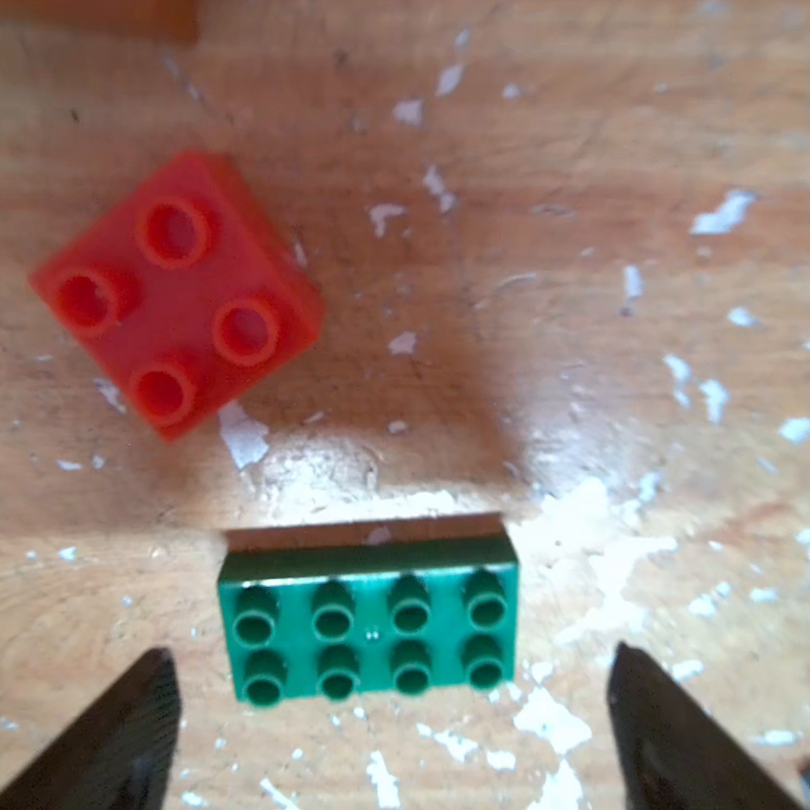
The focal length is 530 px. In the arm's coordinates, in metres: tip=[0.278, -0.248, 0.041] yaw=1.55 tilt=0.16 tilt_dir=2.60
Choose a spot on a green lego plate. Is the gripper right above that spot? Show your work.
Green lego plate: at (397, 616)
Going straight down, the gripper lands at: (379, 601)
Error right in the image ≈ 0.004 m
Error up in the image ≈ -0.003 m
Image right, in the arm's axes = (cos(yaw), sin(yaw)) = (cos(1.55), sin(1.55)) = (0.021, 1.000)
Image up, in the arm's axes = (-sin(yaw), cos(yaw)) = (-1.000, 0.021)
Move = error right · image right + error up · image up = 0.004 · (0.021, 1.000) + (-0.003) · (-1.000, 0.021) = (0.003, 0.004) m
Goal = tip + move = (0.278, -0.248) + (0.003, 0.004) = (0.281, -0.244) m
Length of the move = √(0.003² + 0.004²) = 0.005 m
Lined up (within 0.02 m)? 0.005 < 0.02, so yes
